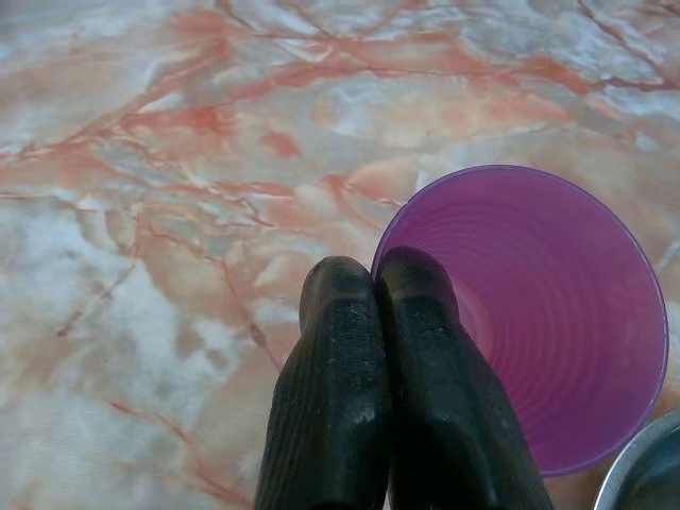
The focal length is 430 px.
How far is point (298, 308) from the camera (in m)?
0.203
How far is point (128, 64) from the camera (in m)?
0.293
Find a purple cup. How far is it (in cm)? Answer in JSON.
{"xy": [554, 281], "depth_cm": 14.1}
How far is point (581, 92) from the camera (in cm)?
35.3
